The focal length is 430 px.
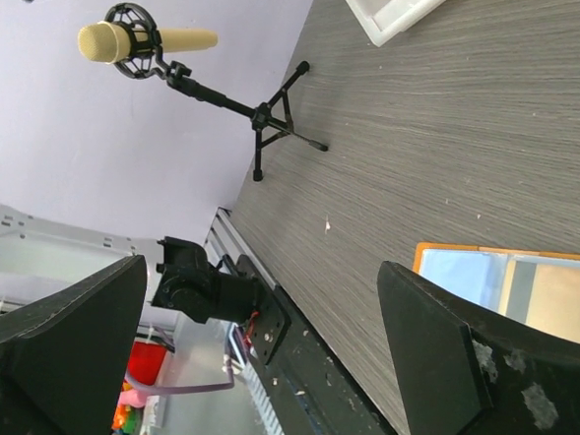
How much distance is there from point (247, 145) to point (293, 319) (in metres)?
0.426

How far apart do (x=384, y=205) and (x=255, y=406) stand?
29.2cm

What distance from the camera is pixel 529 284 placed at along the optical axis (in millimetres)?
260

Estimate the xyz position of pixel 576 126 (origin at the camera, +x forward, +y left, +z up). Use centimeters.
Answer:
(27.4, -17.8, 5.7)

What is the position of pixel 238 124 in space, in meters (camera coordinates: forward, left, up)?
(0.801, 0.098, 0.175)

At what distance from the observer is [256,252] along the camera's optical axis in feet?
2.111

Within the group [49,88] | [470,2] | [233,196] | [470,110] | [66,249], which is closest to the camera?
[470,110]

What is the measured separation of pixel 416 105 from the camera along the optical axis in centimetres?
41.4

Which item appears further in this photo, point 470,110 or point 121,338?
point 470,110

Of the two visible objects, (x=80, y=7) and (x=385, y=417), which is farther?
(x=80, y=7)

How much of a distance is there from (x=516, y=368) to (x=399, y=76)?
1.394ft

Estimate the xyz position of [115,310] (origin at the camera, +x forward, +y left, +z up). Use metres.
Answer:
(0.121, 0.051, -0.027)

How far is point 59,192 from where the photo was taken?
0.726 m

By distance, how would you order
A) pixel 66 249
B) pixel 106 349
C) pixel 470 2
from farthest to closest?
1. pixel 66 249
2. pixel 470 2
3. pixel 106 349

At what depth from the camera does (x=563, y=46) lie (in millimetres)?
298

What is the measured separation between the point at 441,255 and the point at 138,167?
59.8 cm

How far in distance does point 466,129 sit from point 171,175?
1.872ft

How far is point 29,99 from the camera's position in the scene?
66.3 centimetres

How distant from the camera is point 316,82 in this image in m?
0.621

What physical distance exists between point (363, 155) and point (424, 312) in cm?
37.3

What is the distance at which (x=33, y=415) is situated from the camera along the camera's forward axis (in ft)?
0.256

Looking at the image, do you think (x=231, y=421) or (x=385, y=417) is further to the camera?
(x=231, y=421)

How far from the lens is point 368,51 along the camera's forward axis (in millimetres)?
516
